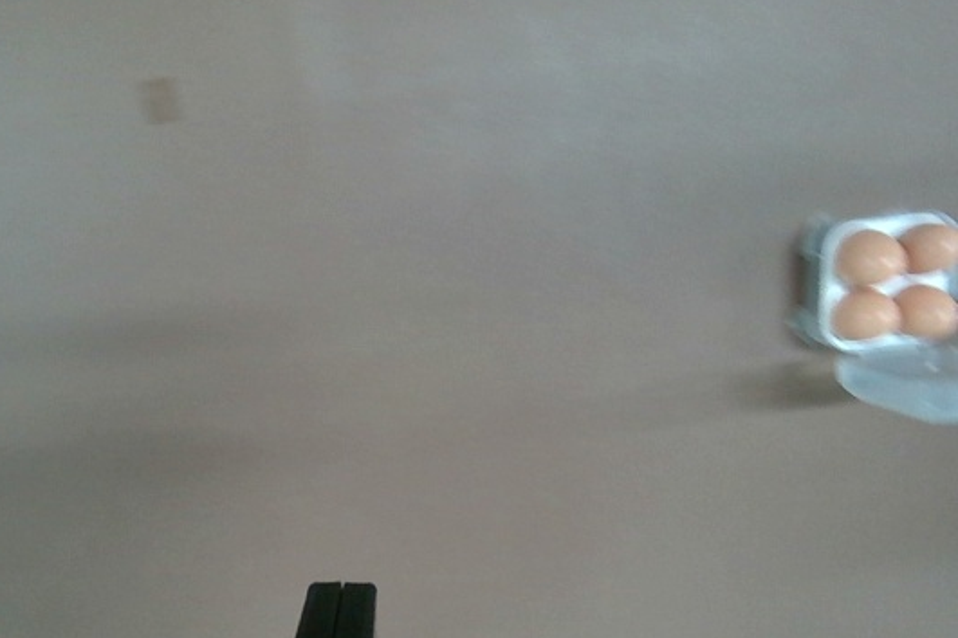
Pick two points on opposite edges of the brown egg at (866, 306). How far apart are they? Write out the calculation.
Actual size ≈ 3.6 cm
Edges: (866, 289), (866, 337)
Size in pixels = 337 - 289 = 48 px
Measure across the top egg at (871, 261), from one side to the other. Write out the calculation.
Actual size ≈ 4.0 cm
Edges: (871, 229), (871, 283)
Size in pixels = 283 - 229 = 54 px
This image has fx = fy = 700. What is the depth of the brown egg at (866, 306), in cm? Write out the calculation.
Distance from the camera = focal length · actual size / size in pixels = 700 · 3.6 / 48 = 52.5 cm
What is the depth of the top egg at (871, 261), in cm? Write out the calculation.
Distance from the camera = focal length · actual size / size in pixels = 700 · 4.0 / 54 = 51.9 cm
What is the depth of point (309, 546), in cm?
58.1
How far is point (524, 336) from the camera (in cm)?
55.0
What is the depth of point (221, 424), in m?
0.551
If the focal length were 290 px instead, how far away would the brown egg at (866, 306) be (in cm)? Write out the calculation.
Distance from the camera = focal length · actual size / size in pixels = 290 · 3.6 / 48 = 21.8 cm
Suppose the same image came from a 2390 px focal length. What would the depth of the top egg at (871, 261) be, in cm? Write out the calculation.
Distance from the camera = focal length · actual size / size in pixels = 2390 · 4.0 / 54 = 177.0 cm
